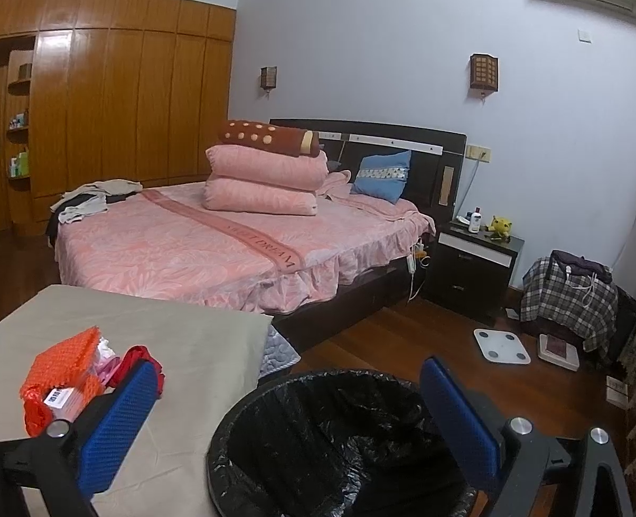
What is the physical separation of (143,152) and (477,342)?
3440mm

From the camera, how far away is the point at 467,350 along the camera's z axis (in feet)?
4.756

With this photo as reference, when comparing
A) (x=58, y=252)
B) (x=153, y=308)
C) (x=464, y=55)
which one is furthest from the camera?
(x=464, y=55)

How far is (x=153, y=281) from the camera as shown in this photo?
0.843 metres

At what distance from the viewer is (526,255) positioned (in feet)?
5.788

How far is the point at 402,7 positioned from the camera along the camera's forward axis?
1.912m

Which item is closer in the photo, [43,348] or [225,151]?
[43,348]

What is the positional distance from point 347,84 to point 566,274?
7.085ft

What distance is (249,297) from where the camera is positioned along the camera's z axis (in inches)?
40.88

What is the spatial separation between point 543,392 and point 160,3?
4492mm

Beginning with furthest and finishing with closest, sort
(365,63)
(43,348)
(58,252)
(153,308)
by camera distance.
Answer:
(365,63), (58,252), (153,308), (43,348)

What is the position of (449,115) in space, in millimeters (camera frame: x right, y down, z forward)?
(916, -975, 1948)

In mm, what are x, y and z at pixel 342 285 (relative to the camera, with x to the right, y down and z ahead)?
(107, 115, 1401)

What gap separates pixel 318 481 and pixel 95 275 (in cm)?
83.3

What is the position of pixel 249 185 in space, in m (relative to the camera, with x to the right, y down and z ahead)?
(-0.342, -0.369, 1.590)

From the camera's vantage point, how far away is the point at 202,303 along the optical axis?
903mm

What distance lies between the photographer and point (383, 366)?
1.309 m

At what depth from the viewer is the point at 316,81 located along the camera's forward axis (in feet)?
8.672

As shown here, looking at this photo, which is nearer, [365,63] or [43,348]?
[43,348]

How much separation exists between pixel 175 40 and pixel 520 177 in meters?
3.534

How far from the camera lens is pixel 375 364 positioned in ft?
4.325

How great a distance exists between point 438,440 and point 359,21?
289.9 centimetres

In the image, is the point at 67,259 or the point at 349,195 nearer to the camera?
the point at 67,259
